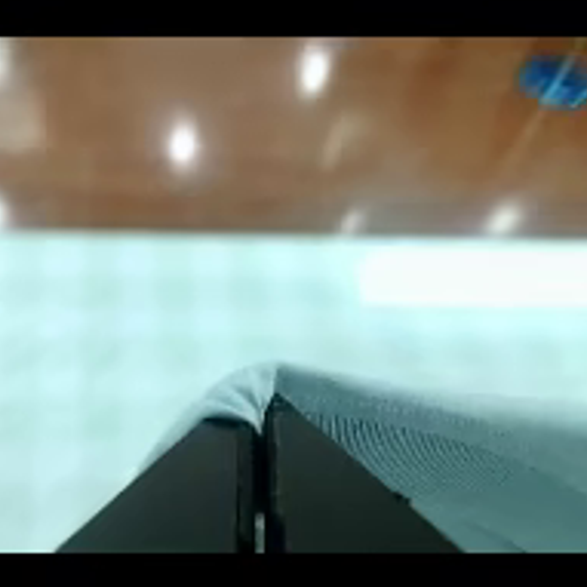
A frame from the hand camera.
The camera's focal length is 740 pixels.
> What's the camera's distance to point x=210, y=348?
~735 millimeters
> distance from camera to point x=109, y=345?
~717 millimeters
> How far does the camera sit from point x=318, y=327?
~771 millimeters
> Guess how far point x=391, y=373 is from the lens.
~756 millimeters
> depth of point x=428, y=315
~803 millimeters
